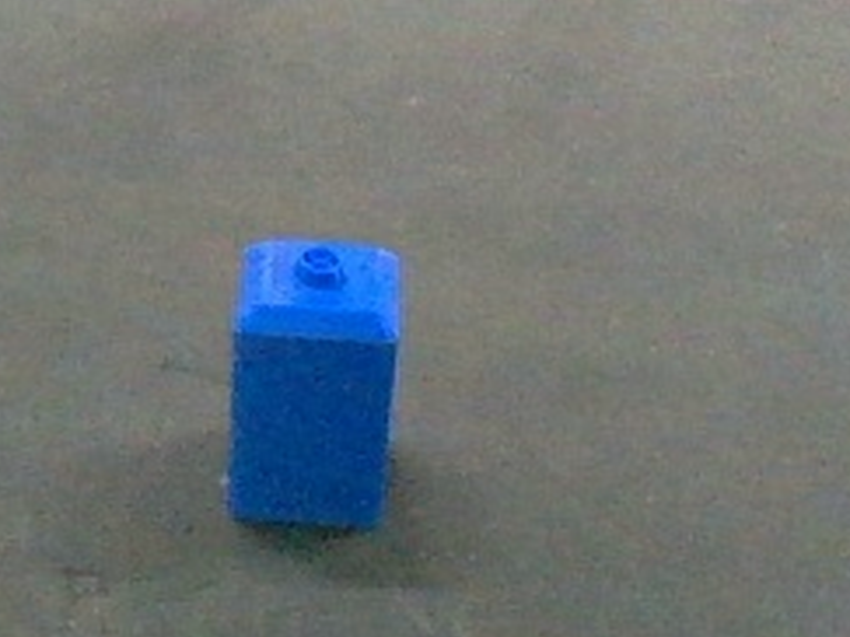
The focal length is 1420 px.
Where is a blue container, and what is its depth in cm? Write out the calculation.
Position in the image: (316, 309)
Edge pixels: (306, 522), (321, 242)
Size in pixels = √((321 - 306)² + (522 - 242)²) = 280 px
True size ≈ 8.1 cm
Distance from the camera = focal length × true size / size in pixels = 1420 × 8.1 / 280 = 41.1 cm
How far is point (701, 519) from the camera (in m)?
0.42
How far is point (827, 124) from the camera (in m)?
0.68
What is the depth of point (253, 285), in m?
0.39
